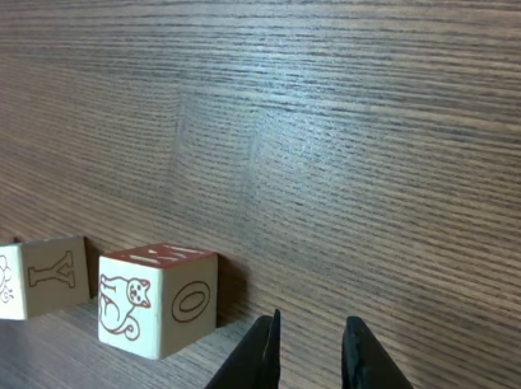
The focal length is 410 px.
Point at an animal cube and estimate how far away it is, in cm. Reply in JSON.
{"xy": [157, 276], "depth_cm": 13.0}
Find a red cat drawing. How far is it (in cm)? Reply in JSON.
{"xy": [124, 293], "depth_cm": 13.6}
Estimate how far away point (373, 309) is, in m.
0.130
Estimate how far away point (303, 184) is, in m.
0.140
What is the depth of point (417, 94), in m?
0.123
